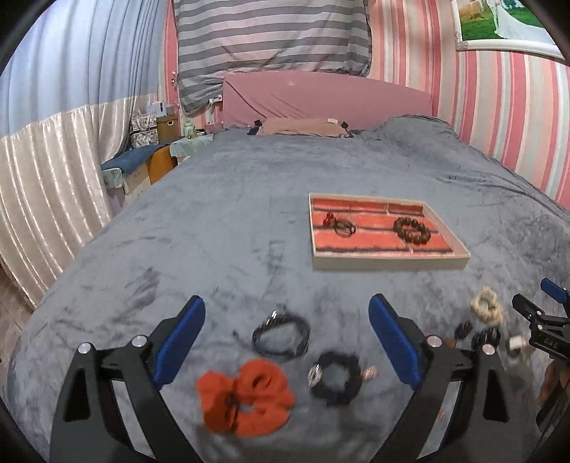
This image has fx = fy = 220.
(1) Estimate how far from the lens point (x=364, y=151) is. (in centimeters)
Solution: 110.1
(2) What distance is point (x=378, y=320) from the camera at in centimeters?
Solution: 9.8
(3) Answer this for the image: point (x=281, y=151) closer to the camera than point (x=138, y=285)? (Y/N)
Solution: N
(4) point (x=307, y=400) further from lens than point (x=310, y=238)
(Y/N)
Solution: N
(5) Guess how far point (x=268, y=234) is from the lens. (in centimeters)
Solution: 44.1
